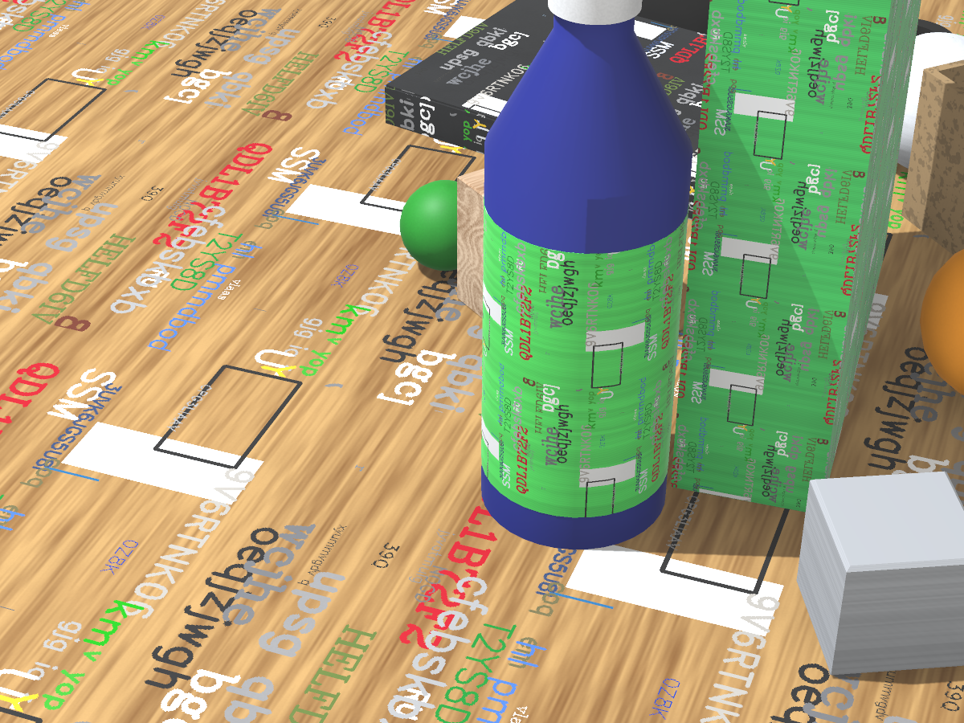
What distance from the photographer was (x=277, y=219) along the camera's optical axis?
2.940 ft

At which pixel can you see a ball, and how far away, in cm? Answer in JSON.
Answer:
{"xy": [431, 225], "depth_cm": 83.5}

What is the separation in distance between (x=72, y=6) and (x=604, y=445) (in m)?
0.541

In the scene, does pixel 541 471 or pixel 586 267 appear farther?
pixel 541 471

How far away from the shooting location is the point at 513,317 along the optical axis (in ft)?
2.162

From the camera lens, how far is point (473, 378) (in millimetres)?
793

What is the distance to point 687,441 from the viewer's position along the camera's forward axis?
72.0 centimetres

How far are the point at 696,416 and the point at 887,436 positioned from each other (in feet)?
0.312

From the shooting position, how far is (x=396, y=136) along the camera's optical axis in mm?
963

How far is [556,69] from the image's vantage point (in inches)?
24.43

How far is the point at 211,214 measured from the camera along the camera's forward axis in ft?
2.952

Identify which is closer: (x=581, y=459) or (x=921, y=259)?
(x=581, y=459)

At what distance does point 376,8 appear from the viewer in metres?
1.088

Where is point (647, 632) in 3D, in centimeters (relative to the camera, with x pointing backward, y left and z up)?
(-66.9, -5.7, -9.3)

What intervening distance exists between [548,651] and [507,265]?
0.433 ft

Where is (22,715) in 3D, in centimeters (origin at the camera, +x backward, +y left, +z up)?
(-63.4, 15.0, -11.5)

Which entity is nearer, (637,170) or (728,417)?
(637,170)

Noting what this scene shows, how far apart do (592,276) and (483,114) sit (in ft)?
1.037
